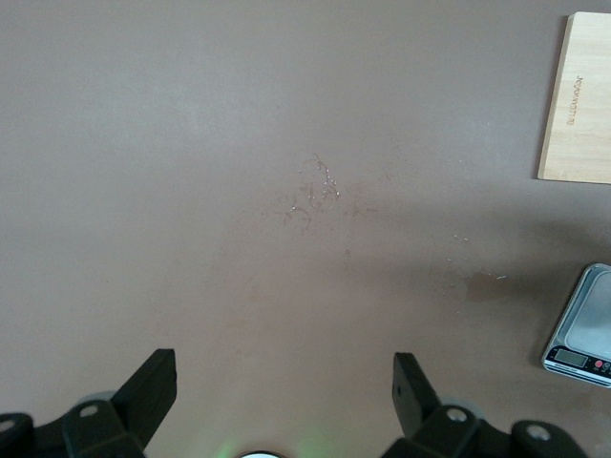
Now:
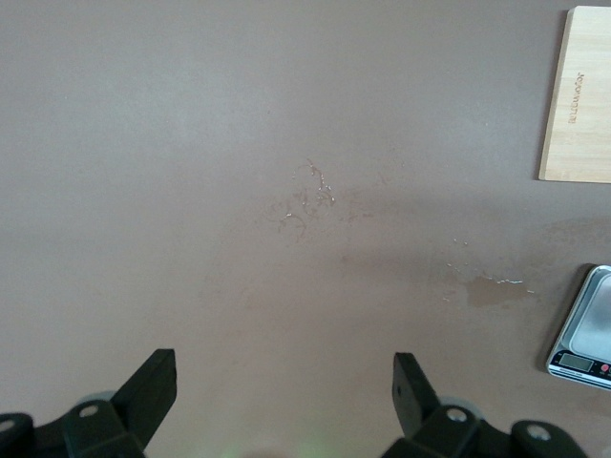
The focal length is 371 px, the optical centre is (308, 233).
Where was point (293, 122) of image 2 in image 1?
[301, 117]
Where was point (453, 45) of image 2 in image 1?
[458, 46]
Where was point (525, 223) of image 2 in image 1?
[524, 221]
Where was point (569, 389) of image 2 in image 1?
[565, 385]
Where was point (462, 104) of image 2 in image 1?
[465, 104]
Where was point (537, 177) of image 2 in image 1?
[536, 176]
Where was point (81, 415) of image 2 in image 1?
on the gripper
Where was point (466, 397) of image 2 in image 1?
[465, 394]
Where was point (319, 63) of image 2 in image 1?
[327, 60]
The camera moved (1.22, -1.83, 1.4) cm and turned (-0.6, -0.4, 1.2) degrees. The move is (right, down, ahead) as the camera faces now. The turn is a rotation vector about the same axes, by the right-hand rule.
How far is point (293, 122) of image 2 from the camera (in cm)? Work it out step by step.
In image 1: (301, 117)
Lens distortion: small
Without the rotation = (301, 117) rotated by (0.6, 0.4, -1.2) degrees = (301, 113)
Disparity in y = 113 - 122 = -9 px, too small to triangulate
Estimated depth: about 55.2 cm
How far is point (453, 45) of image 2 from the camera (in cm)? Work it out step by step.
In image 1: (458, 46)
Lens distortion: small
Without the rotation = (458, 46) rotated by (0.6, 0.4, -1.2) degrees = (458, 37)
Disparity in y = 37 - 45 = -8 px, too small to triangulate
Estimated depth: about 53.0 cm
